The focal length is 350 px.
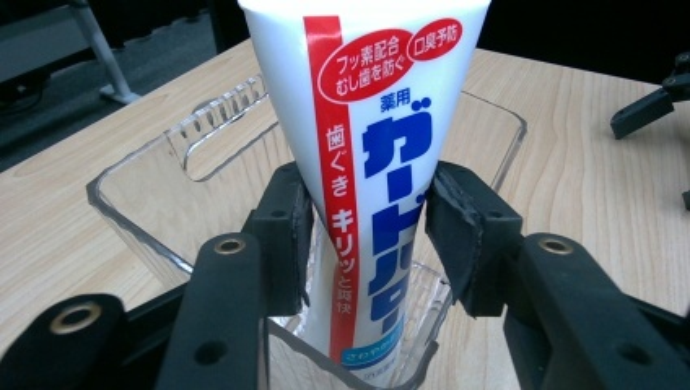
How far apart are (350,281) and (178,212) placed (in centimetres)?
6.3

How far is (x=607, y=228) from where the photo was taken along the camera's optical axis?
0.740ft

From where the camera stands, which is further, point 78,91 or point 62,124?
point 78,91

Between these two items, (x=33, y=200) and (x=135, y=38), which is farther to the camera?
(x=135, y=38)

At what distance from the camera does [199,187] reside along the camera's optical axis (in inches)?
4.78

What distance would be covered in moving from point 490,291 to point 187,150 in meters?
0.096

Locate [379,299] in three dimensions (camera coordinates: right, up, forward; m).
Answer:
(0.010, -0.029, 0.099)

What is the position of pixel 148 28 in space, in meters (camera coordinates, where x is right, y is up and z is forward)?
(-1.085, 0.924, 1.937)

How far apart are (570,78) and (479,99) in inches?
12.07

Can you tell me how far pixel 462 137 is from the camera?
141 millimetres

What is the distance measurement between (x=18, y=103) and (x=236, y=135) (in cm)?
181.9

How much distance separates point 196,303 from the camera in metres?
0.057

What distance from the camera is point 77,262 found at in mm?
206

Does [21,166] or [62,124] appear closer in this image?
[21,166]

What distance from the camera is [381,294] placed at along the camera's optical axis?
3.89 inches

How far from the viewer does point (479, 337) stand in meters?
0.176

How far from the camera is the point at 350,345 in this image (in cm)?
10.6
